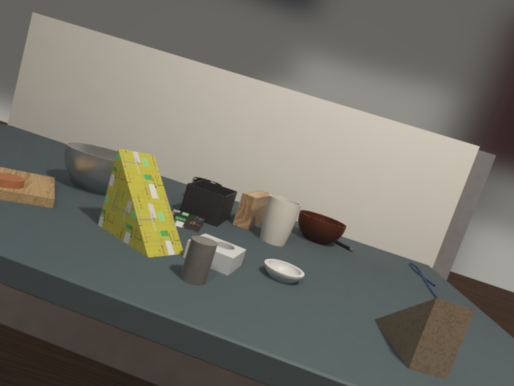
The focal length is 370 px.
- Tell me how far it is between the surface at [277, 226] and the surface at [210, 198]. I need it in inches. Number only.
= 5.4
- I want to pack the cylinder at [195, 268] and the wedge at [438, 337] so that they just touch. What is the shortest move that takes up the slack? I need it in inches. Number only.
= 9.0
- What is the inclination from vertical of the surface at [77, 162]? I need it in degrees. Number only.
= 11
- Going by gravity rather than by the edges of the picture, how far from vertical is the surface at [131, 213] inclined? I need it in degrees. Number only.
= 1
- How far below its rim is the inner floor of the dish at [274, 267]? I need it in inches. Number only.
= 0.5
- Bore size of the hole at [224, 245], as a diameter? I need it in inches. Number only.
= 1.2
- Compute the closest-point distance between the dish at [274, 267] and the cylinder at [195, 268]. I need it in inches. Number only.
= 4.3
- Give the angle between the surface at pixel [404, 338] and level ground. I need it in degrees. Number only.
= 90
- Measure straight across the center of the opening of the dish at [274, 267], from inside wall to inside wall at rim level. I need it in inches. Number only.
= 2.0
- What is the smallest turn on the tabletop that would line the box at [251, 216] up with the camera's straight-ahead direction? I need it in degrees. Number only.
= 14
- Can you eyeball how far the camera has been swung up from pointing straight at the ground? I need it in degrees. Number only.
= 83
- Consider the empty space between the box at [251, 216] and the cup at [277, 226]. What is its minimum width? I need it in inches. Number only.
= 1.1
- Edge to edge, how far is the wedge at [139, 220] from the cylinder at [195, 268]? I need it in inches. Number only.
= 2.0
